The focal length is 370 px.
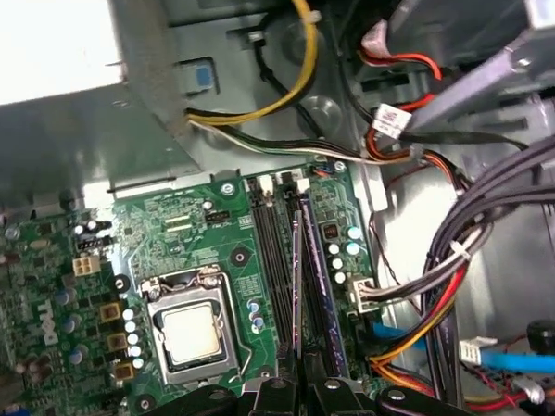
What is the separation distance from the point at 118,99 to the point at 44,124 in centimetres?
2.6

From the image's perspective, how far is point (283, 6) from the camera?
0.249m

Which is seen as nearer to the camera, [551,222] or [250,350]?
[250,350]

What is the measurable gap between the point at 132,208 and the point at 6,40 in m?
0.147

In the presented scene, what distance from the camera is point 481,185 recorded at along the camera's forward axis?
18.4 cm

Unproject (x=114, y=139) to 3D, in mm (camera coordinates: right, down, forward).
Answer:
(-59, -25, 133)

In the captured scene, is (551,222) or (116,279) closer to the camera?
(116,279)

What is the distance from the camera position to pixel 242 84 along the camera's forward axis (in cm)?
24.8

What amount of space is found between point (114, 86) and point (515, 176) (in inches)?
6.89

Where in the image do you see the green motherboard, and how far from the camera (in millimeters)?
[167,225], 229 millimeters

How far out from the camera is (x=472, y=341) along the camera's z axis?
0.664ft

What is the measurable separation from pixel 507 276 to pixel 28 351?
0.324 metres

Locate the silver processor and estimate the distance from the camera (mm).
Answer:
(192, 333), 220 mm

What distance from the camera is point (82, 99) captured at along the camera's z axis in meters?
0.095

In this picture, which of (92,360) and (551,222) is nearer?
(92,360)

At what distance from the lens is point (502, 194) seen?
17.4 cm

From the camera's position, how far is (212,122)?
217 mm

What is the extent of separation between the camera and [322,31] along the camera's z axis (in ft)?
0.829

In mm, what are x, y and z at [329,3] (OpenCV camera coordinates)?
(35, -139, 250)
